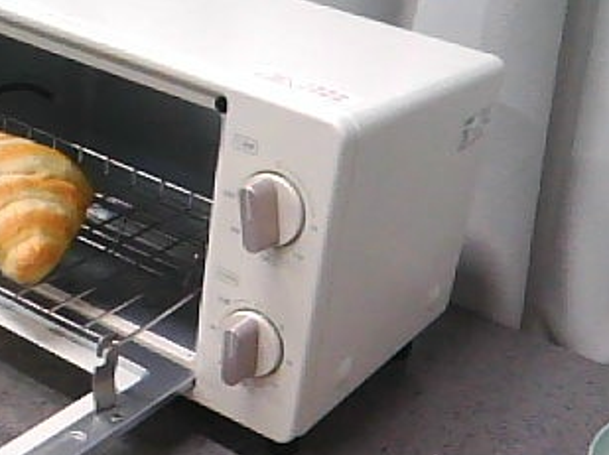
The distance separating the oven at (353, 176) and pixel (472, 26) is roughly 27 centimeters.
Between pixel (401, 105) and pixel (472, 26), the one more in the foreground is pixel (401, 105).
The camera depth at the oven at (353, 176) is 45 centimeters.
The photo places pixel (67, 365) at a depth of 58 centimeters.
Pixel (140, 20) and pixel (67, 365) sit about 21 centimeters from each other.
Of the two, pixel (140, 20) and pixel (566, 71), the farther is pixel (566, 71).
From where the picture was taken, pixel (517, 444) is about 58 centimeters away.
